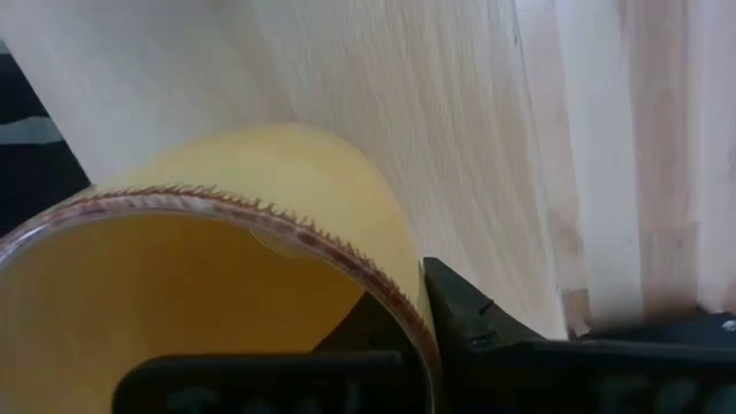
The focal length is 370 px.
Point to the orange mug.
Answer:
[230, 265]

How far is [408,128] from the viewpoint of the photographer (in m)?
0.159

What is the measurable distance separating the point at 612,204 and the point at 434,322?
0.938 feet

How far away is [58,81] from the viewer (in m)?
0.163

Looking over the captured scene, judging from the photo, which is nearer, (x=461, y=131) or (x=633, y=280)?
(x=461, y=131)

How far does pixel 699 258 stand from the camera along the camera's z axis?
0.308 metres

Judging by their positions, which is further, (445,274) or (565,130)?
(565,130)

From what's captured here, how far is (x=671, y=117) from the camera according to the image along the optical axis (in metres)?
0.269

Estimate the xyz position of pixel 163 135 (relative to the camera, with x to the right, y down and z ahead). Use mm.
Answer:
(-93, -33, 168)

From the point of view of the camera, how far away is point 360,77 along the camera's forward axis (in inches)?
6.04

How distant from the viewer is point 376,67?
15.2 centimetres

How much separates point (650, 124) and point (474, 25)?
212 millimetres

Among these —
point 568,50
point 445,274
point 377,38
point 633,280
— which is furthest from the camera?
point 633,280

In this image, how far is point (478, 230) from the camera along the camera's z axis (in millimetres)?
172

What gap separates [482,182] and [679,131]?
0.215 metres

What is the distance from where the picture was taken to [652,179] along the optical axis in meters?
0.288

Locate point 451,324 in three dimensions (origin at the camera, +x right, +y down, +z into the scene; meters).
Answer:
(0.015, 0.022, 0.070)

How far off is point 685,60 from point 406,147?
0.771 ft
